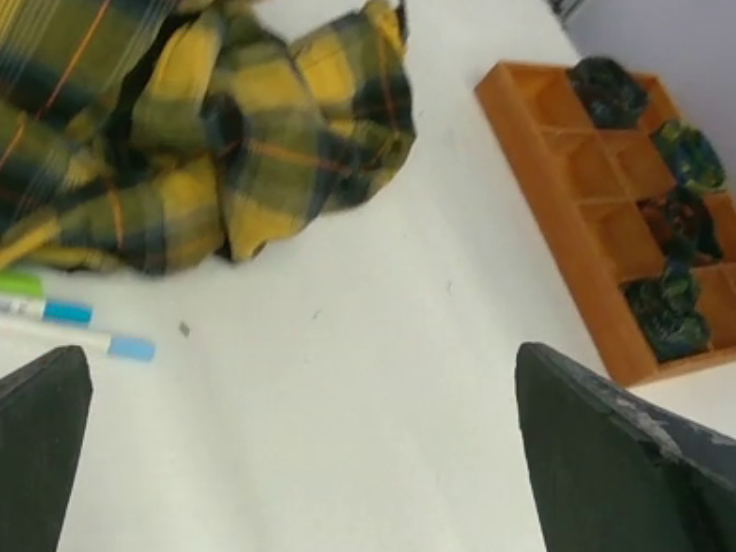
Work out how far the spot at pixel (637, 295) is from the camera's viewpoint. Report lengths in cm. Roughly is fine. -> Approximately 69 centimetres.
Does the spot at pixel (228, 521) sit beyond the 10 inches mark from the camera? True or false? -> True
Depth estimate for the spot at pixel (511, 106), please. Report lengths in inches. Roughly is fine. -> 29 inches.
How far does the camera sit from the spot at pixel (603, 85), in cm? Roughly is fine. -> Depth: 79 centimetres.
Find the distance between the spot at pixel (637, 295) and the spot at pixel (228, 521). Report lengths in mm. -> Around 424 millimetres, point to point.
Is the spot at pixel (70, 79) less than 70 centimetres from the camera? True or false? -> True
